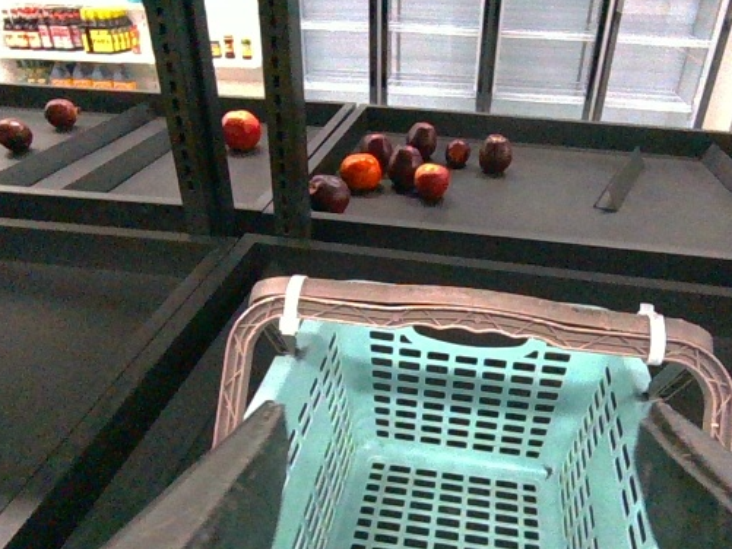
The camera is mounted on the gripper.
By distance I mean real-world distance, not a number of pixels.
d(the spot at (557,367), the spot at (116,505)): 431 mm.
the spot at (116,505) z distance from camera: 553 mm.
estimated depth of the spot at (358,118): 1510 mm.
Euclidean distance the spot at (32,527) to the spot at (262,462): 510 mm.
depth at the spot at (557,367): 520 mm.
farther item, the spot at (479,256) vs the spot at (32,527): The spot at (479,256).
